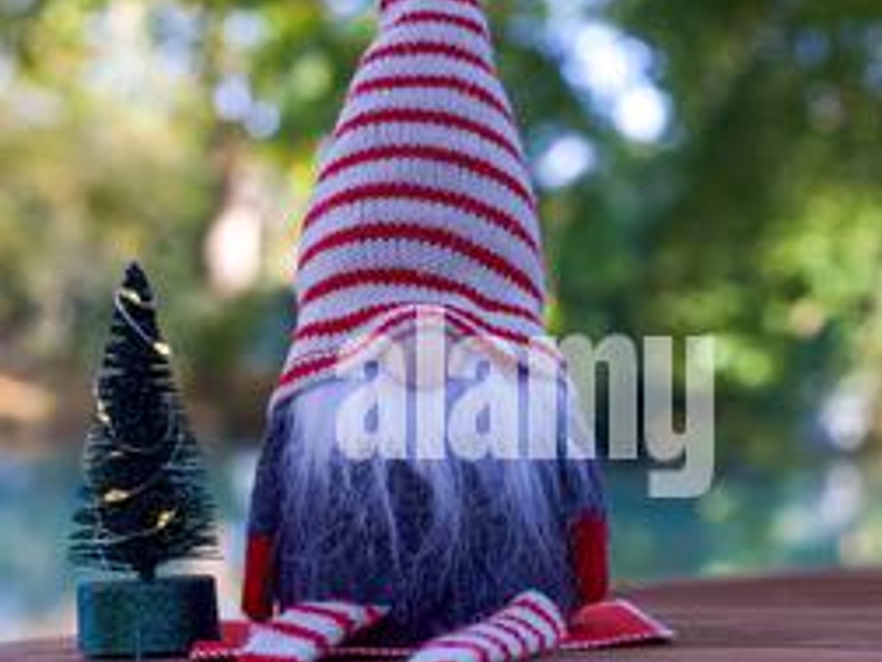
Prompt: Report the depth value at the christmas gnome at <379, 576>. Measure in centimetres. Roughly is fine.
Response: 89 cm.

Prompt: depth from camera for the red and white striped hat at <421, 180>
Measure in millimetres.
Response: 916 mm.

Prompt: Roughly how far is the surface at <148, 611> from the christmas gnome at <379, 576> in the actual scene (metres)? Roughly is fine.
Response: 0.09 m.

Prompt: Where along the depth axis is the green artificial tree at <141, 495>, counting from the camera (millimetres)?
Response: 922 mm.

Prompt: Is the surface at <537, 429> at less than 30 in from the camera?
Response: No.

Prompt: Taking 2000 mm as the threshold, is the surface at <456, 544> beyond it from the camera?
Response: No.

